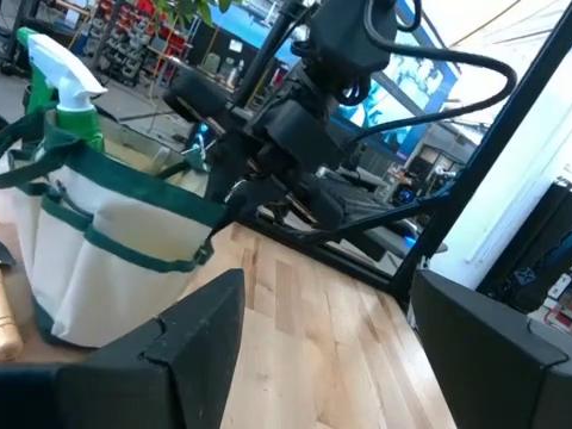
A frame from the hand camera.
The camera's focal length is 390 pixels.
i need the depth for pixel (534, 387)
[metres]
0.059
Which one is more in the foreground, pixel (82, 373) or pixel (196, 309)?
pixel (82, 373)
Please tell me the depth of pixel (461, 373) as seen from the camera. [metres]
0.080
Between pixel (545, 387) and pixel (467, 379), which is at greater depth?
pixel (467, 379)
